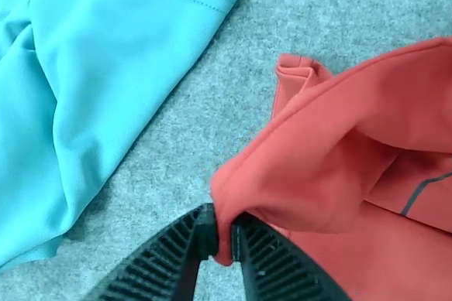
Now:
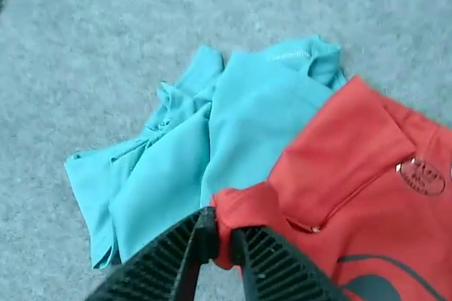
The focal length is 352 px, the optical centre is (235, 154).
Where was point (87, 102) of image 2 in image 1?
out of view
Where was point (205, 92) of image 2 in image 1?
[19, 10]
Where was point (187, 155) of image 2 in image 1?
[20, 108]
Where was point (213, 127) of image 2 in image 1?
[45, 58]
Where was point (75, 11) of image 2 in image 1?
out of view
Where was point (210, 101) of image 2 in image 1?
[29, 23]
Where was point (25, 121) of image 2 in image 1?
out of view
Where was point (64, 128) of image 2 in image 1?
out of view
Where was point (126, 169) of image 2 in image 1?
out of view
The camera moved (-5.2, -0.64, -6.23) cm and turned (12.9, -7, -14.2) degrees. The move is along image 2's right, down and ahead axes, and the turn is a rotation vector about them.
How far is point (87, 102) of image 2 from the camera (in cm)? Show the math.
In image 1: out of view, so can't triangulate
Depth by eye ~ 34.3 cm
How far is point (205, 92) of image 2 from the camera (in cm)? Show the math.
In image 1: (19, 10)
Lens distortion: small
With the camera's turn undone = (19, 10) rotated by (-12.9, 7, 14.2) degrees = (114, 64)
Shift in x = 114 - 205 = -91 px
Pixels from centre = 114 - 235 = -121 px
Depth = (focal length * move right - pixels from centre * move ahead) / shift = (352 * (-5.2) - (-121) * (-6.23)) / (-91) = (-1830.4 - 753.83) / (-91) = -2584.23 / (-91) = 28.4 cm
